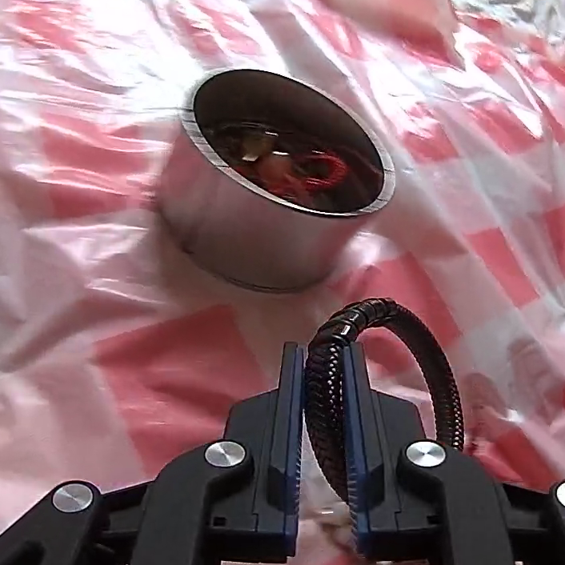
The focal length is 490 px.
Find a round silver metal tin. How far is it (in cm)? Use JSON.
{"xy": [270, 225], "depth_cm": 18.4}
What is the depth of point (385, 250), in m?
0.255
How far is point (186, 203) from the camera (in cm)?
19.2
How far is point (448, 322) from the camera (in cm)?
23.2
